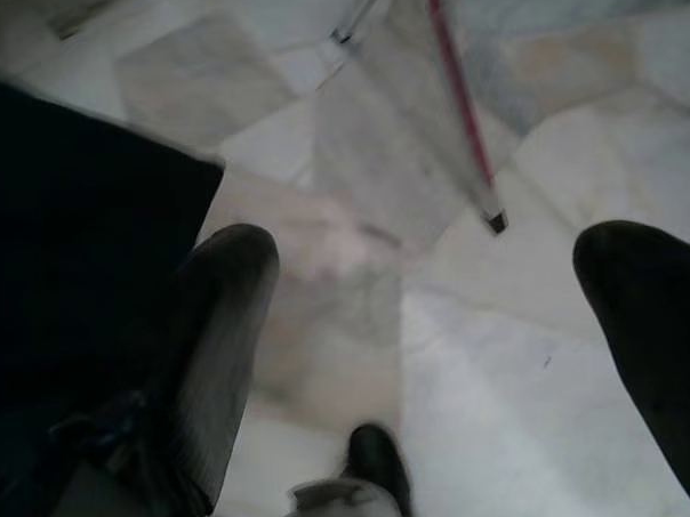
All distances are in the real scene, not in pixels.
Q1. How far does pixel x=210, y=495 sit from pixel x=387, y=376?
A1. It comes to 56.0 cm.

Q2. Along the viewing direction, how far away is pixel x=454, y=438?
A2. Roughly 58.9 cm.

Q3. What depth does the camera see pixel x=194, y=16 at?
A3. It's 83.1 cm away.

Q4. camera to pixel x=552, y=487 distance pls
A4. I'd estimate 56.5 cm.

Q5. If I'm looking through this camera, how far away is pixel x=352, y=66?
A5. 75.6 cm, roughly.

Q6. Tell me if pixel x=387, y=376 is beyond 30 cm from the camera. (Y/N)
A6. Y

